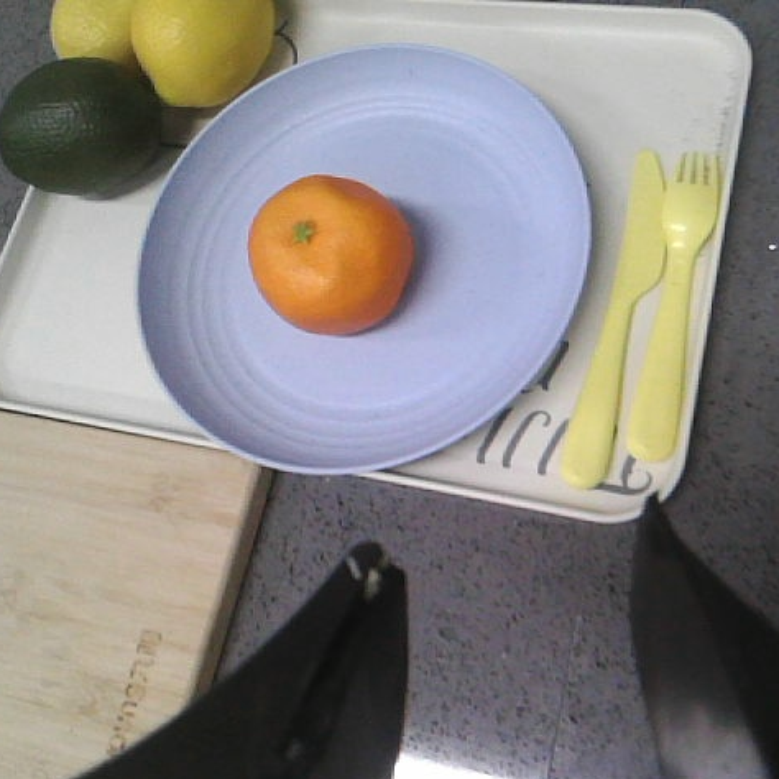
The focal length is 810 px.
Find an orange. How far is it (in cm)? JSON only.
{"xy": [329, 242], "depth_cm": 35.0}
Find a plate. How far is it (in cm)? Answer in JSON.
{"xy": [428, 124], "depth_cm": 43.2}
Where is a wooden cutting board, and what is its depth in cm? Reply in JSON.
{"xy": [114, 534], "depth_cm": 38.2}
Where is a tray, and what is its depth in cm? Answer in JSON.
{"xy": [631, 78], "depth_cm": 42.0}
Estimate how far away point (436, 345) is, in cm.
39.2
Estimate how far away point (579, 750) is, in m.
0.326
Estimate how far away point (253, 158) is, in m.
0.438
